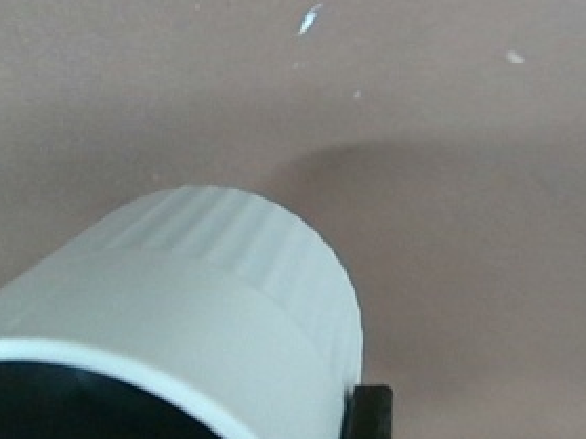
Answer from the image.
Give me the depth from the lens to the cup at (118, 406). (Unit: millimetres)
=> It's 209 millimetres away.
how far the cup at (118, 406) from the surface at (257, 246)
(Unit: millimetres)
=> About 72 millimetres.
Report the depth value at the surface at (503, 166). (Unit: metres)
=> I'd estimate 0.246 metres.
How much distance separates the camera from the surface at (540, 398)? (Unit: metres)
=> It's 0.264 metres away.
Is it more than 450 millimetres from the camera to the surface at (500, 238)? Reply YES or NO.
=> NO
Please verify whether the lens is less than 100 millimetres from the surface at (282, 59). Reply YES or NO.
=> NO
